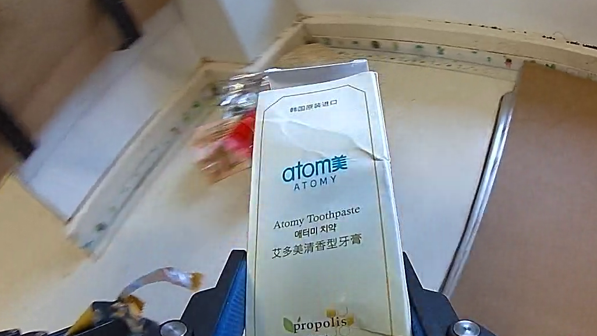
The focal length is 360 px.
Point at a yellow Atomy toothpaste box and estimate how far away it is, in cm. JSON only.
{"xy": [326, 275], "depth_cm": 10.5}
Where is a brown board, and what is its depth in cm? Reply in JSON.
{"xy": [568, 257], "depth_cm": 18.2}
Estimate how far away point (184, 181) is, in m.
0.338
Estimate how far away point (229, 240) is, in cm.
27.5
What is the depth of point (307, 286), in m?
0.104
